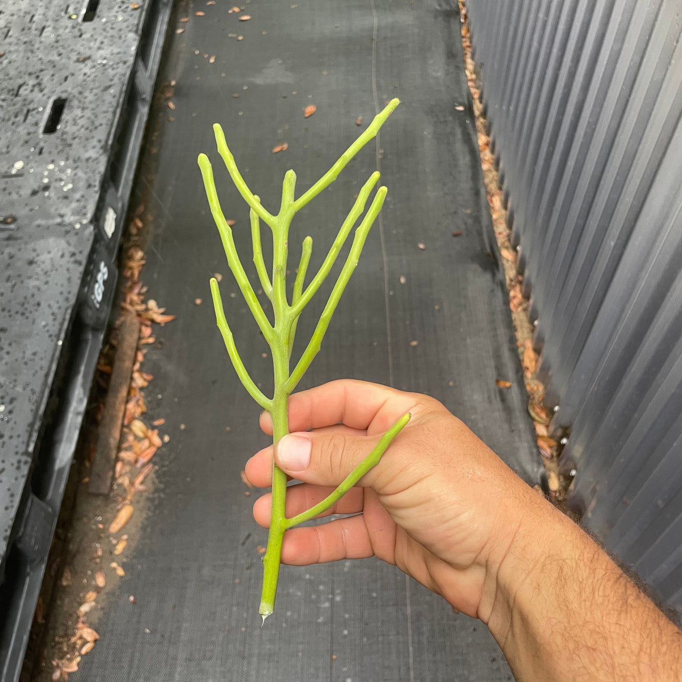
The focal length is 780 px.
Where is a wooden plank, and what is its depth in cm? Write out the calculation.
Position in the image: (115, 406)
Edges: (97, 494), (131, 314)
Apparent size = √((131 - 97)² + (494 - 314)²) = 183 px
Actual size ≈ 24.0 cm
Depth = focal length × actual size / apparent size = 780 × 24.0 / 183 = 102.3 cm
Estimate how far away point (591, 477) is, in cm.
84.2
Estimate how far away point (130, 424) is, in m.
1.016
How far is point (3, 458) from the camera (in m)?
0.851
